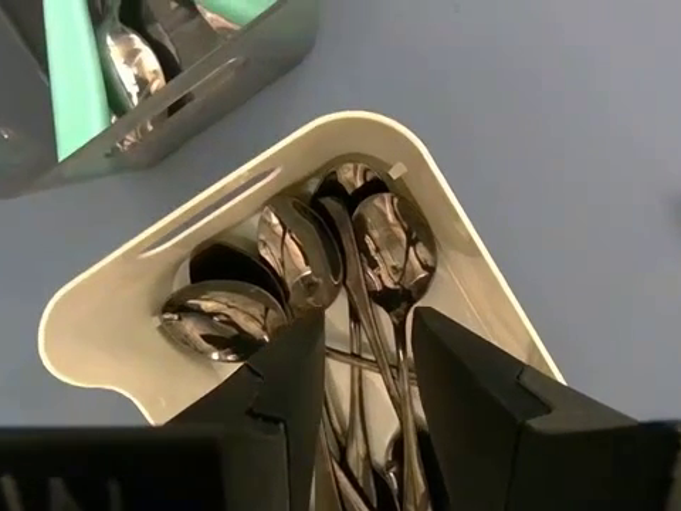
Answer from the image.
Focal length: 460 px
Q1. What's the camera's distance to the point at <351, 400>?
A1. 8.5 inches.

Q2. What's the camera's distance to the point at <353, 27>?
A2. 7.9 inches.

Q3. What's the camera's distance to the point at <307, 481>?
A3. 3.1 inches.

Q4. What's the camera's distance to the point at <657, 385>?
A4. 8.4 inches.

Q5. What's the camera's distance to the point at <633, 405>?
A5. 8.5 inches.

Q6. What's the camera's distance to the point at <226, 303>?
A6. 7.6 inches.

